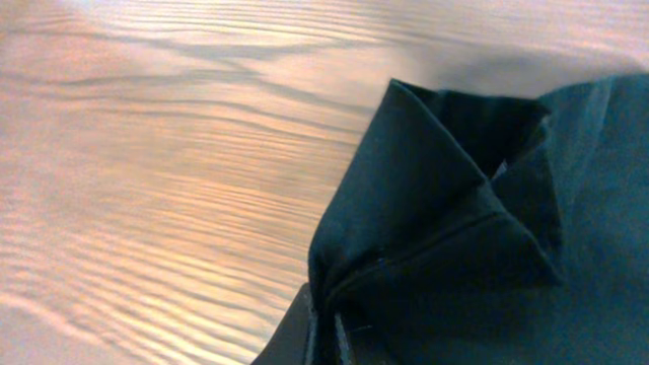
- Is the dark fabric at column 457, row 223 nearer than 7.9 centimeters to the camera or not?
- No
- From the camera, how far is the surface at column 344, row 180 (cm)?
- About 23.7 centimeters
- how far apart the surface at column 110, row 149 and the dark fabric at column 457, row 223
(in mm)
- About 307 millimeters
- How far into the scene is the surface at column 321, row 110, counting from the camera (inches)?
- About 10.5 inches
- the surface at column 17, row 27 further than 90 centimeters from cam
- No
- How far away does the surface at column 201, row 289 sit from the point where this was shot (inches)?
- About 9.7 inches
